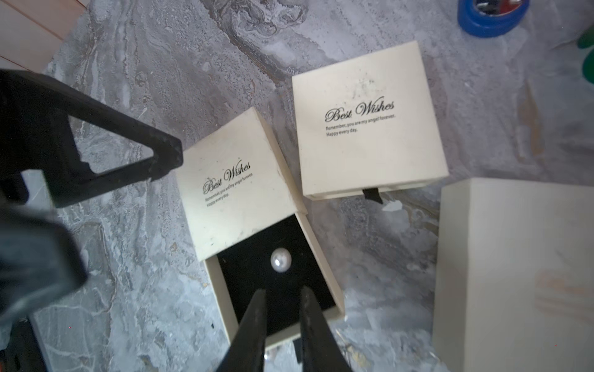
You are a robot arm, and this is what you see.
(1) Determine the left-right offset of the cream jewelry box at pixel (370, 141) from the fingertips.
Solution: Roughly 4.9 centimetres right for the cream jewelry box at pixel (370, 141).
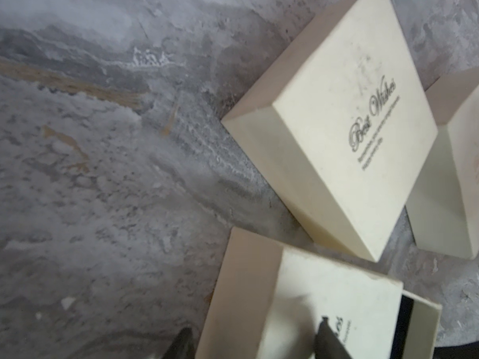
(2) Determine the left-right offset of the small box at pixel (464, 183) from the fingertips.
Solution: Roughly 12.5 centimetres right for the small box at pixel (464, 183).
